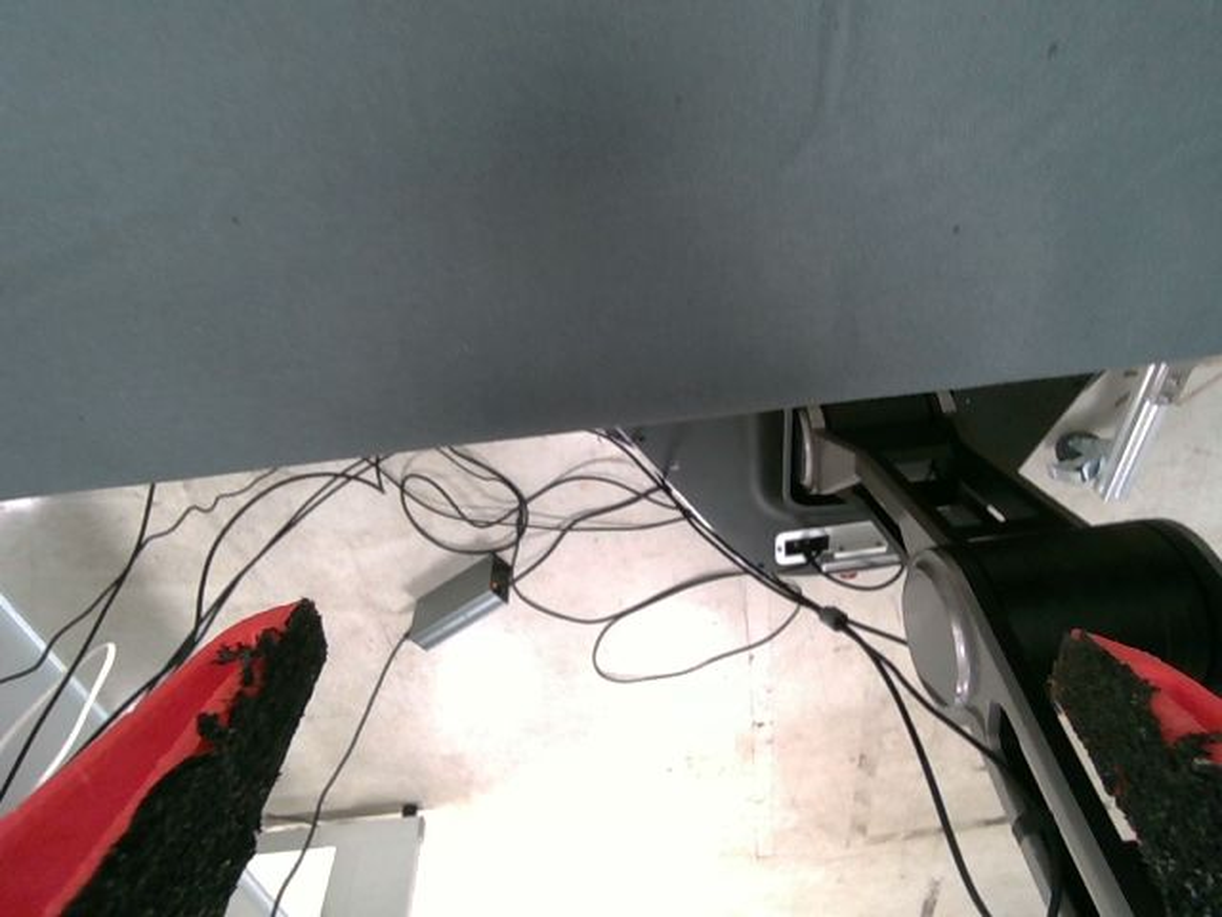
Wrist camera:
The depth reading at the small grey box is 1.35 m.
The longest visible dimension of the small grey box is 0.22 m.
